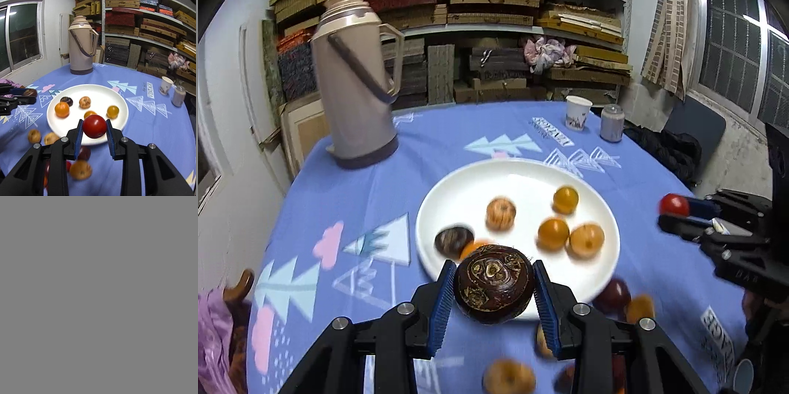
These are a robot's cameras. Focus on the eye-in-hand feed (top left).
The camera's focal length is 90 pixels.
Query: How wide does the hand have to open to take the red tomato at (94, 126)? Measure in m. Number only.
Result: 0.029
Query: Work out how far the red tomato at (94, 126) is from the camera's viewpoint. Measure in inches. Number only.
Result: 3.9
